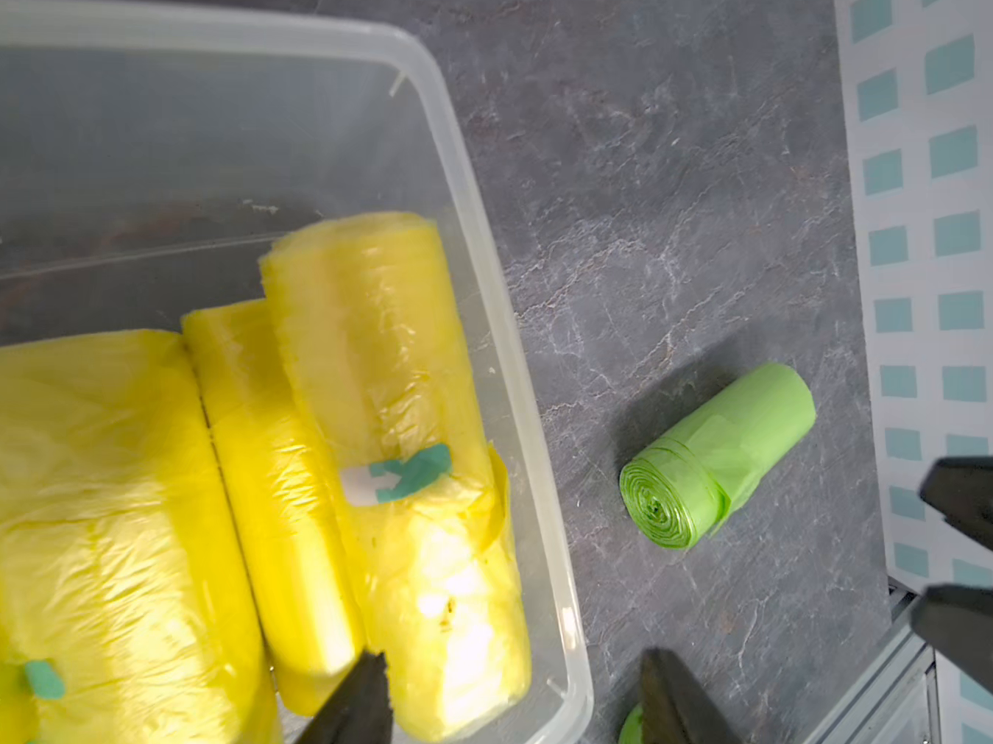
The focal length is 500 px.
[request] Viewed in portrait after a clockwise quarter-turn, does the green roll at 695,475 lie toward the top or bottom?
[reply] bottom
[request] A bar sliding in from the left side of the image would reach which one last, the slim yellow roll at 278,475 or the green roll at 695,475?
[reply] the green roll
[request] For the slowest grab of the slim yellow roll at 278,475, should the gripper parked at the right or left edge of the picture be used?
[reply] right
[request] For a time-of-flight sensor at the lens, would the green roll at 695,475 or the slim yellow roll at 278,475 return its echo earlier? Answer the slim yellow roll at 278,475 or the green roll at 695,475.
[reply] the slim yellow roll
